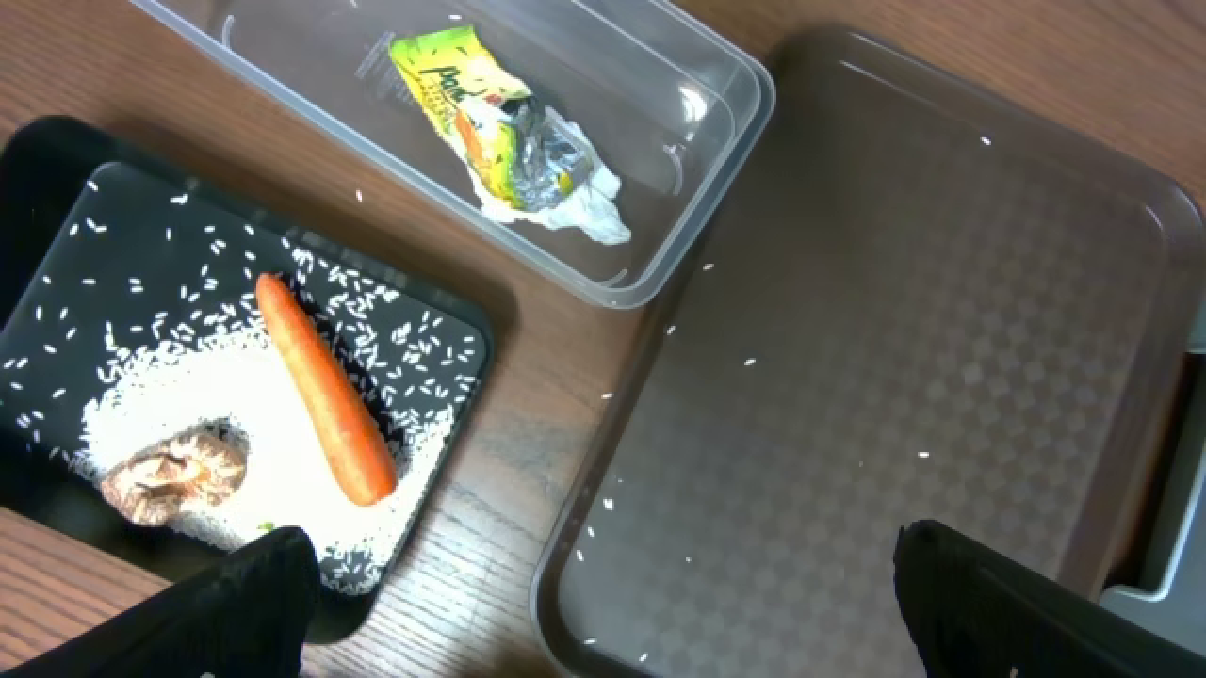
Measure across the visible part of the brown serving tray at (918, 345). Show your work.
Real size ~ 29.3 cm
Edges: (663, 327), (1117, 539)
Size in pixels = sqrt((1117 - 663)**2 + (539 - 327)**2) = 501 px
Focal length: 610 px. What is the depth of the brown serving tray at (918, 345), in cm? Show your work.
Depth = focal length * real size / size in pixels = 610 * 29.3 / 501 = 35.7 cm
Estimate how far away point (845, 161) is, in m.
0.374
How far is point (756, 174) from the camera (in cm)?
37.0
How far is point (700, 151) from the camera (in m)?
0.363
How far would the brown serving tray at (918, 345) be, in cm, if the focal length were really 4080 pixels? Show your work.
Depth = focal length * real size / size in pixels = 4080 * 29.3 / 501 = 238.6 cm
